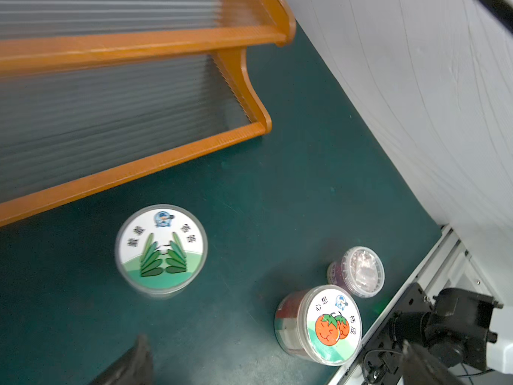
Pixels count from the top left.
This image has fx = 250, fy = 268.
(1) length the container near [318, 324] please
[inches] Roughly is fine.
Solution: 4
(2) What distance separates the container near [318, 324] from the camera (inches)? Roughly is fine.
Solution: 11
